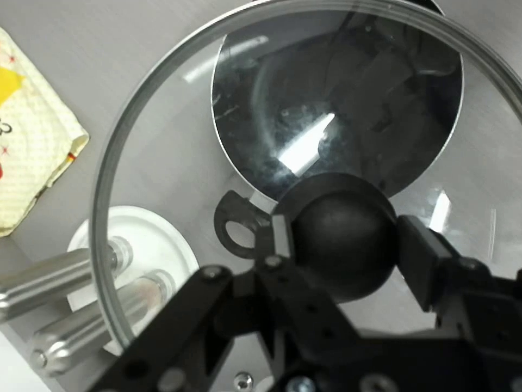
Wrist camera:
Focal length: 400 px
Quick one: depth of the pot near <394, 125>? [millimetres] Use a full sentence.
Along the camera's viewing axis, the pot near <394, 125> is 219 mm out.
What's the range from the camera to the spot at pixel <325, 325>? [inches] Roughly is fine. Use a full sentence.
The distance between the lens and the spot at pixel <325, 325> is 4 in.
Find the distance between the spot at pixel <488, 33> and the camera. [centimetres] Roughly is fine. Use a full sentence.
The spot at pixel <488, 33> has a depth from the camera of 44 cm.
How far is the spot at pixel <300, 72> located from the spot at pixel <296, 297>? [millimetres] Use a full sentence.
The distance separating the spot at pixel <300, 72> and the spot at pixel <296, 297> is roughly 151 mm.
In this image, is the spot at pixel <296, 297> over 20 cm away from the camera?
No.
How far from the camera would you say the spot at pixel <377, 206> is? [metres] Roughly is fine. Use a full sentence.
Relative to the camera, the spot at pixel <377, 206> sits at a depth of 0.17 m.
